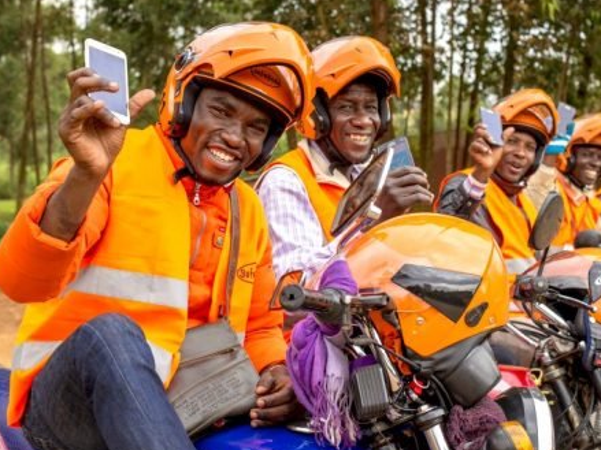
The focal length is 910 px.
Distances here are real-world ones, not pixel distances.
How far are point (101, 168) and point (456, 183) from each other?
2139mm

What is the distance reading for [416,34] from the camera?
1243 centimetres

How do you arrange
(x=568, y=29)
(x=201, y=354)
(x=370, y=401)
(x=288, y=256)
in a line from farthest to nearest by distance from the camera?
(x=568, y=29), (x=288, y=256), (x=201, y=354), (x=370, y=401)

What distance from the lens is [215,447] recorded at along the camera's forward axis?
7.72ft

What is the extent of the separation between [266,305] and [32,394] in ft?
2.75

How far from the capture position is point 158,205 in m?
2.51

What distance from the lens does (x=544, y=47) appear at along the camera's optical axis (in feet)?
40.9

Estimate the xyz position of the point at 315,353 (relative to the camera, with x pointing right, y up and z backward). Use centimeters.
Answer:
(4, -31, -221)

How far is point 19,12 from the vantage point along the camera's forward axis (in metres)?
24.9

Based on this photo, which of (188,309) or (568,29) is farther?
(568,29)

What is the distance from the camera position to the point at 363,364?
213 centimetres

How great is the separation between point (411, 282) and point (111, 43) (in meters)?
16.9

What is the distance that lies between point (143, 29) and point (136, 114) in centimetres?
1468

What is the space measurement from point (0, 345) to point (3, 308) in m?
2.38

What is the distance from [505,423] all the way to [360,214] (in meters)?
0.60

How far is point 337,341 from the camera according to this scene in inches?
85.2

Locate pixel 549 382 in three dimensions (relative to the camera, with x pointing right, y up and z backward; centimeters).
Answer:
(90, -57, -326)

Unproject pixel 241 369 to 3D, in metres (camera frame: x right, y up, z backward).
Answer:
(-0.17, -0.41, -2.57)

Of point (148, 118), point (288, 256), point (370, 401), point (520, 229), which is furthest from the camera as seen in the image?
point (148, 118)

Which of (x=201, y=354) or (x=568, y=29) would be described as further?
(x=568, y=29)

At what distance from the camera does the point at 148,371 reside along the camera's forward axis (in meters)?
2.10

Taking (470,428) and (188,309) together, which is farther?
(188,309)

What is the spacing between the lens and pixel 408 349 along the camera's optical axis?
2135mm
